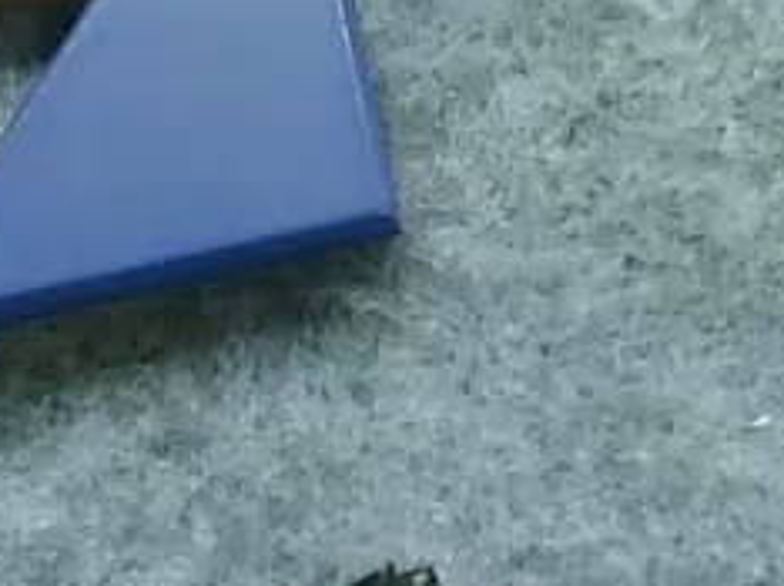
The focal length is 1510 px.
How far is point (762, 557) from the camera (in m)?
0.134
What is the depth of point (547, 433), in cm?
13.7
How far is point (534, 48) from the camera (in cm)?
14.0
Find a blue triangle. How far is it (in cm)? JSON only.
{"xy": [199, 135], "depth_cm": 13.3}
